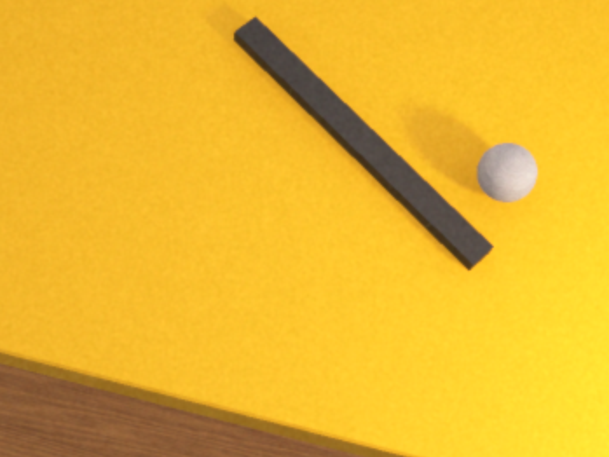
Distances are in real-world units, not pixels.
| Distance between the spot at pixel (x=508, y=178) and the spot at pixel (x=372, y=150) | 10 centimeters |
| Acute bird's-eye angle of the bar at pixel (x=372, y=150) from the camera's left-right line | 46 degrees |
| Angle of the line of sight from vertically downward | 26 degrees |
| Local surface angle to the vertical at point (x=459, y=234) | 89 degrees |
